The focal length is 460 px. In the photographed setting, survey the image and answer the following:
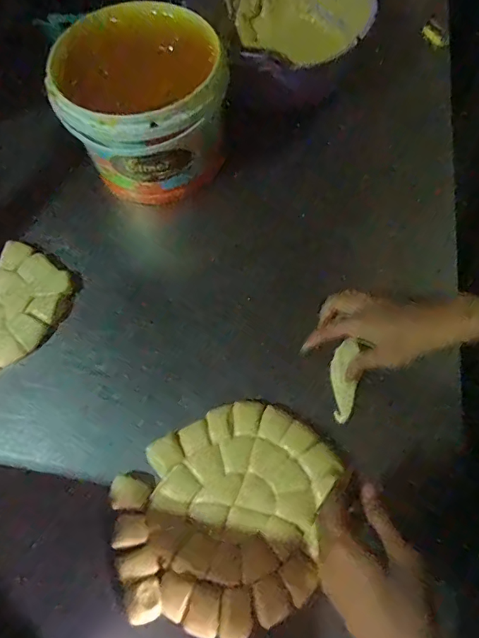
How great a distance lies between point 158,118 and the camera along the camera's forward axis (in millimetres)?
551

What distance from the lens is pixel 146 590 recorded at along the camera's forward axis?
1.491 ft

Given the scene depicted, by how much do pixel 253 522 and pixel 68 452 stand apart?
0.231m

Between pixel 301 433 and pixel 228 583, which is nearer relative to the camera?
pixel 228 583

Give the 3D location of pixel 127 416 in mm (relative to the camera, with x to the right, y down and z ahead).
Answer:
(-136, 118, 564)

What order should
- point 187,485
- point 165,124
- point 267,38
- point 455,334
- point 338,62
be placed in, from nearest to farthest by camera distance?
point 455,334
point 187,485
point 165,124
point 338,62
point 267,38

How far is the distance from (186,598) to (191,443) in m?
0.150

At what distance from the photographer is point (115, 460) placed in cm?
53.7

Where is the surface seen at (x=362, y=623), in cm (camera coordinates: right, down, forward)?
(8.9, 22.0, 33.7)

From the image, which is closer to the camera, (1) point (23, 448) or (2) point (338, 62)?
(1) point (23, 448)

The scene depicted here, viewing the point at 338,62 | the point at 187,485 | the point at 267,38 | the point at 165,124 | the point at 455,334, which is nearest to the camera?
the point at 455,334

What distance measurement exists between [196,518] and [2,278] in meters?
0.407

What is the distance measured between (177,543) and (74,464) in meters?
0.154

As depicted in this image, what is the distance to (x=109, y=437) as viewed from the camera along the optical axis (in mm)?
553

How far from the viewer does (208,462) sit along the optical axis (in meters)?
0.513

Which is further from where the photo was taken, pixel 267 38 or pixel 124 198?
pixel 267 38

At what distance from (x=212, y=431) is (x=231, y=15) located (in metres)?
0.717

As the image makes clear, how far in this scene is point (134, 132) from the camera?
1.805 ft

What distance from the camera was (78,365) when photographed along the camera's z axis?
0.590 m

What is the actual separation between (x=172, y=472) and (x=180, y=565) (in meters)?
0.092

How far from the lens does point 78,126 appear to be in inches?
22.20

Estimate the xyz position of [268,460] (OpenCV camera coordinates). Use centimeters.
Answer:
(3.1, 15.5, 50.7)

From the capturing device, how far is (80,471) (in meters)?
0.532
